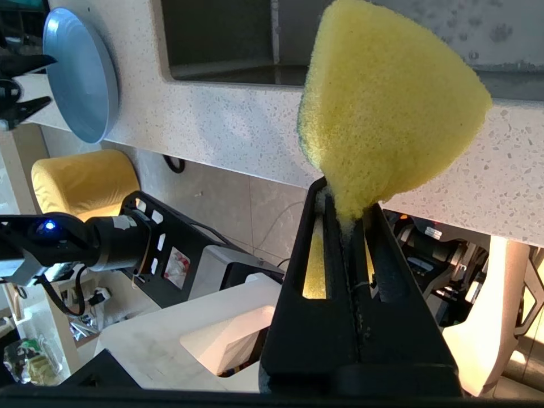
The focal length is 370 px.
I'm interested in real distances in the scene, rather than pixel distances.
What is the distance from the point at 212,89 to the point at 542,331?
123.0 cm

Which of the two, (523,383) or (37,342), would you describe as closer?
(523,383)

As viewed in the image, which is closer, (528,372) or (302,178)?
(302,178)

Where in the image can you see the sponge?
(389, 107)

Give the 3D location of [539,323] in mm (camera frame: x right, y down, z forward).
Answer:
(837, 376, 1063)

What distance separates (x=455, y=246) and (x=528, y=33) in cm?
71.6

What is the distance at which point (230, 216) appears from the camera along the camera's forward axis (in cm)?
192.6

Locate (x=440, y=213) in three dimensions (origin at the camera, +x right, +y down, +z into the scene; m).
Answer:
(0.139, 0.008, 0.291)

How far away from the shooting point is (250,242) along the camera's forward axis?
1872 millimetres

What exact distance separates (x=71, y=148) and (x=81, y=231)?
272.9cm

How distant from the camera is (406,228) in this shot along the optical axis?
102.9cm

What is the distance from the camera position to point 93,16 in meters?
0.55

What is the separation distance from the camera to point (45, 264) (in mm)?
490

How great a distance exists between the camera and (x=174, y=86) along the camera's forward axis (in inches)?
18.68

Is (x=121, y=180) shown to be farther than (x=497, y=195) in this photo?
Yes

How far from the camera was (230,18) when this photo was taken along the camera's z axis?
53.0 cm

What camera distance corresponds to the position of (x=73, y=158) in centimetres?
227.2

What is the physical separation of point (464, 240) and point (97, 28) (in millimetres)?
970
